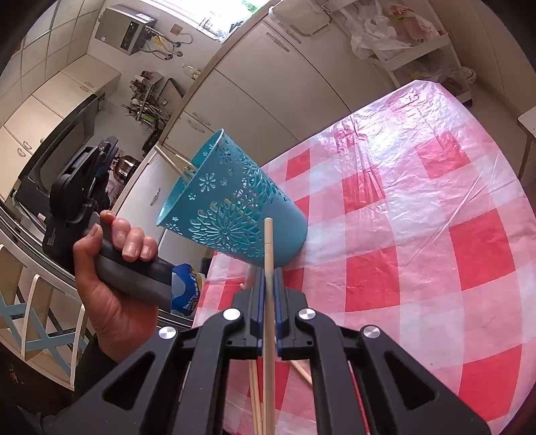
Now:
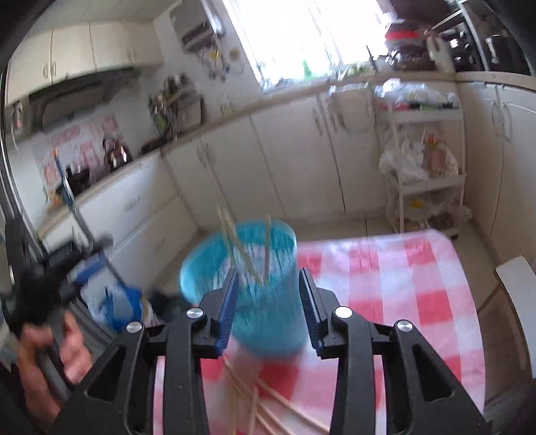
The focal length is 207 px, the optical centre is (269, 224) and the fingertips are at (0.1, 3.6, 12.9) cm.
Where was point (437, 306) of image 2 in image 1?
[444, 152]
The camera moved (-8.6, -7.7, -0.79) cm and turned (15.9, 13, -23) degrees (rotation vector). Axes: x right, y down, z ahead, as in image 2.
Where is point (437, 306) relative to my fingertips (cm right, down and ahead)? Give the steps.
Match in image 1: (444, 152)
Lens distortion: too large to triangulate
Depth by eye ≈ 20.8 cm
Right of the camera ≈ 24.5 cm
Down from the camera ≈ 11.9 cm
From the fingertips = (right, down, depth) - fingertips = (24.5, 11.9, 20.8) - (0.1, 3.6, 12.9) = (24.4, 8.3, 7.9) cm
Would closing now pinch that exact spot? no
